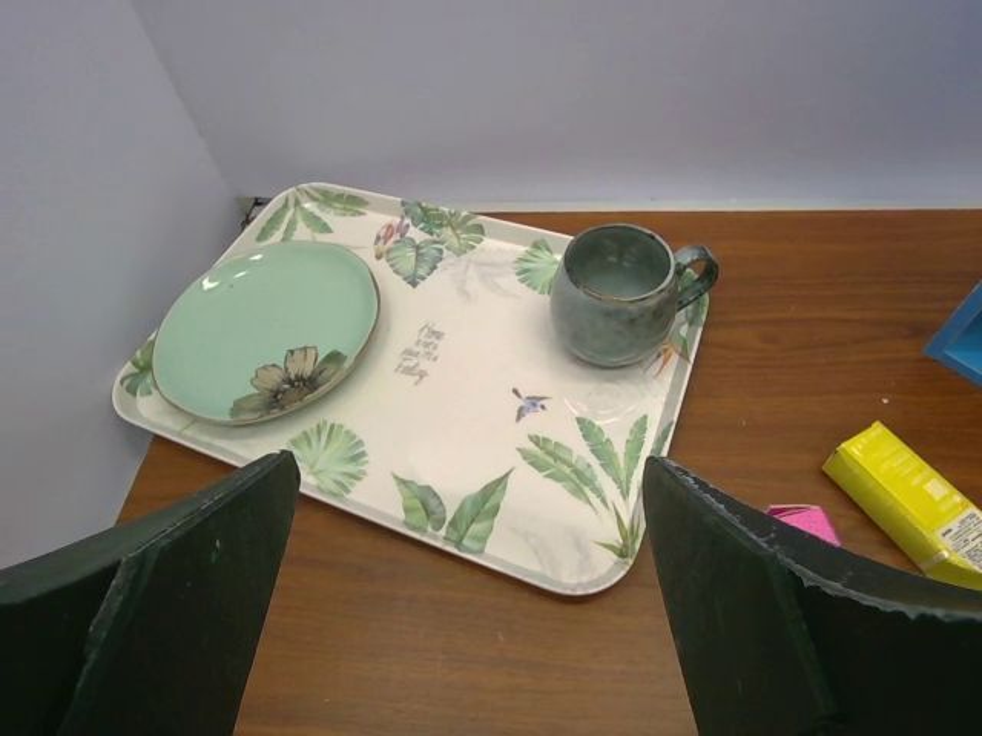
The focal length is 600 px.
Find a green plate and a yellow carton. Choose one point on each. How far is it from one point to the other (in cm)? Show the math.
Green plate: pixel (273, 325), depth: about 52.3 cm
Yellow carton: pixel (936, 525), depth: about 36.8 cm
Offset in the image plane: about 49.0 cm
Depth offset = 52.3 - 36.8 = 15.5 cm
Straight-line distance = sqrt(offset in the image plane^2 + depth offset^2) = sqrt(49.0^2 + 15.5^2) = 51.4 cm
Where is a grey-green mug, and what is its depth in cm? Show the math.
Position in the image: (619, 322)
Edges: (609, 367), (650, 232)
Size in pixels = sqrt((650 - 609)^2 + (367 - 232)^2) = 141 px
Actual size: about 10.6 cm
Depth = focal length * actual size / size in pixels = 600 * 10.6 / 141 = 45.1 cm
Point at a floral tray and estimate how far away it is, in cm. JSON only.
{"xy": [496, 448], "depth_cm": 45.0}
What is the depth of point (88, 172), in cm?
46.8
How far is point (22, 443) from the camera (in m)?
0.416
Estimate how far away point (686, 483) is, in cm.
12.1
